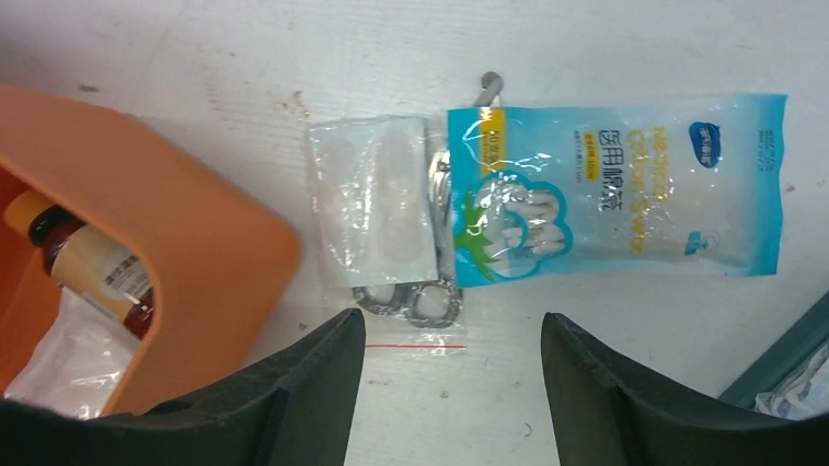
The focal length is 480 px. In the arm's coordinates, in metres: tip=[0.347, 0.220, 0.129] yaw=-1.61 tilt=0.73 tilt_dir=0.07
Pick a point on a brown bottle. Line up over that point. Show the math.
Brown bottle: pixel (91, 265)
Spot straight below the gripper: (474, 266)
Gap right in the picture ≈ -0.194 m
Gap up in the picture ≈ 0.003 m
Picture right, in the arm's axes = (cos(yaw), sin(yaw)) = (cos(-1.61), sin(-1.61)) = (-0.039, -0.999)
Picture up, in the arm's axes = (-sin(yaw), cos(yaw)) = (0.999, -0.039)
Move = gap right × picture right + gap up × picture up = -0.194 × (-0.039, -0.999) + 0.003 × (0.999, -0.039) = (0.011, 0.194) m
Target = tip + move = (0.347, 0.220) + (0.011, 0.194) = (0.358, 0.414) m
Length of the move = √(0.011² + 0.194²) = 0.194 m
Lined up to begin with (within 0.02 m)? 0.194 ≥ 0.02, so no
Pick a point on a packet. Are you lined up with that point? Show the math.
Packet: pixel (626, 186)
Spot straight below the gripper: (474, 266)
Gap right in the picture ≈ 0.076 m
Gap up in the picture ≈ 0.043 m
Picture right, in the arm's axes = (cos(yaw), sin(yaw)) = (cos(-1.61), sin(-1.61)) = (-0.039, -0.999)
Picture up, in the arm's axes = (-sin(yaw), cos(yaw)) = (0.999, -0.039)
Move = gap right × picture right + gap up × picture up = 0.076 × (-0.039, -0.999) + 0.043 × (0.999, -0.039) = (0.040, -0.078) m
Target = tip + move = (0.347, 0.220) + (0.040, -0.078) = (0.387, 0.142) m
Length of the move = √(0.040² + (-0.078)²) = 0.088 m
Lined up (within 0.02 m)? 0.088 ≥ 0.02, so no
